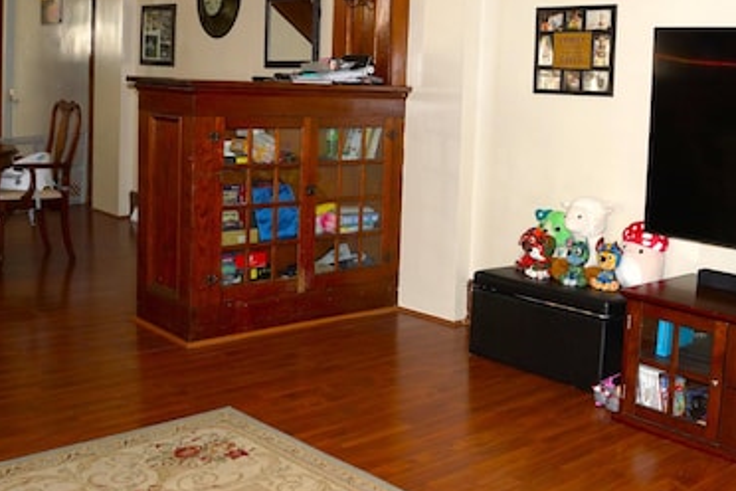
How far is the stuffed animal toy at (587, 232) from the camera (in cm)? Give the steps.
Edges: (588, 197), (588, 266)
Physical size ≈ 32.0 cm
Size in the image = 266 - 197 = 69 px
Focal length ≈ 940 px
Distance = focal length * physical size / size in the image = 940 * 32.0 / 69 = 435.9 cm
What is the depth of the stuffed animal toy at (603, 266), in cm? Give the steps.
Edges: (603, 239), (601, 291)
Physical size ≈ 22.5 cm
Size in the image = sqrt((603 - 601)^2 + (291 - 239)^2) = 52 px
Distance = focal length * physical size / size in the image = 940 * 22.5 / 52 = 406.7 cm
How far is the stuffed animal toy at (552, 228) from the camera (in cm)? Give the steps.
Edges: (544, 207), (565, 248)
Physical size ≈ 21.4 cm
Size in the image = sqrt((565 - 544)^2 + (248 - 207)^2) = 46 px
Distance = focal length * physical size / size in the image = 940 * 21.4 / 46 = 437.3 cm
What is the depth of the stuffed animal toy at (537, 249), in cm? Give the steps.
Edges: (538, 225), (538, 280)
Physical size ≈ 25.5 cm
Size in the image = 280 - 225 = 55 px
Distance = focal length * physical size / size in the image = 940 * 25.5 / 55 = 435.8 cm
